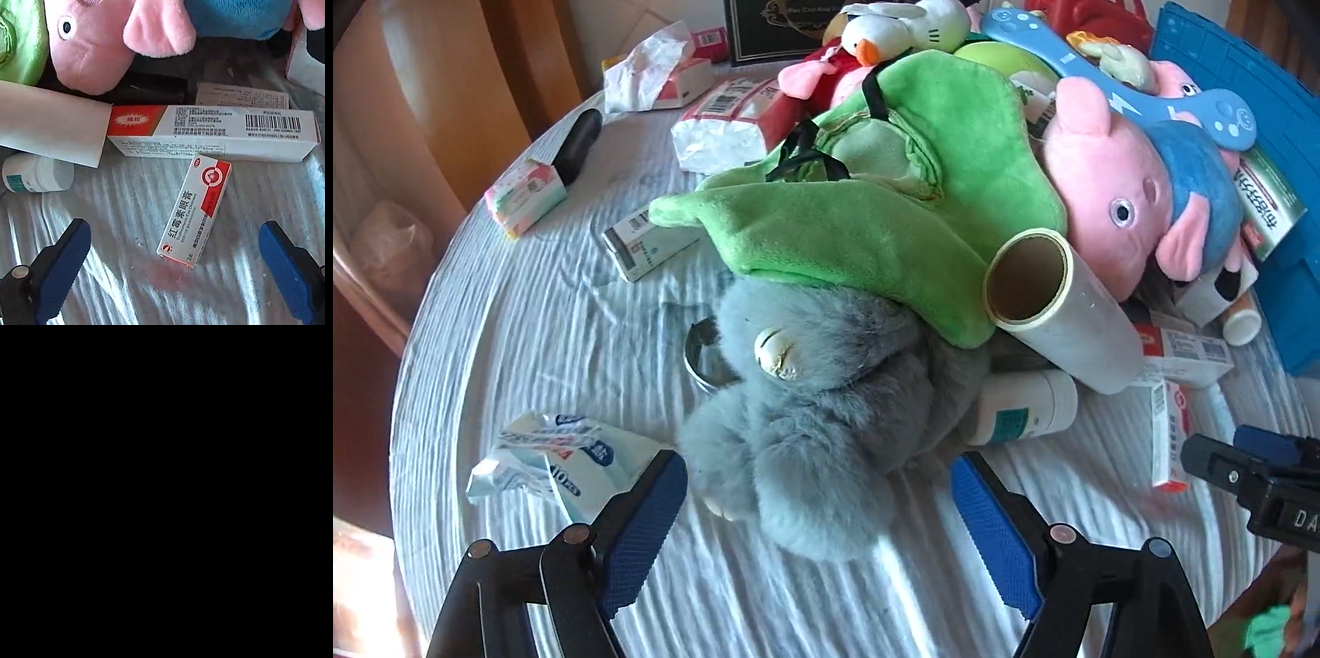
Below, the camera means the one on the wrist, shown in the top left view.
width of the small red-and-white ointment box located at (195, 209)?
2.7 centimeters
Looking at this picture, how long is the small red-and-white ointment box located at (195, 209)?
7.0 centimeters
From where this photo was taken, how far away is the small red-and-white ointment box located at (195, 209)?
14.9 centimeters
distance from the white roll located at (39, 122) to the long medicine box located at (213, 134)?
10.6 centimeters
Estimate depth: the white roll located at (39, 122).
13.3 centimeters
